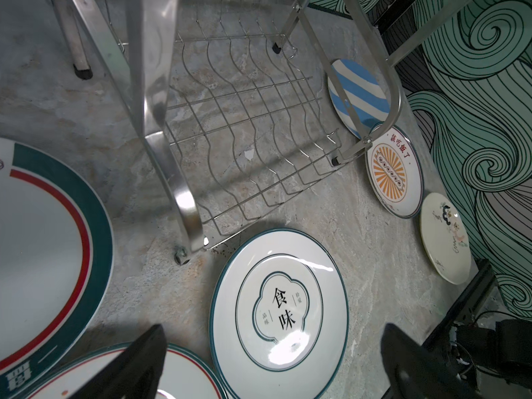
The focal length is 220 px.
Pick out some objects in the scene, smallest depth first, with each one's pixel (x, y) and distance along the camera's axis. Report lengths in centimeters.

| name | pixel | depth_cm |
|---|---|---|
| white plate | [184, 375] | 22.8 |
| white plate | [279, 324] | 29.5 |
| metal dish rack | [231, 130] | 33.0 |
| white plate | [394, 168] | 50.0 |
| blue striped plate | [371, 105] | 53.2 |
| white plate | [444, 235] | 53.6 |

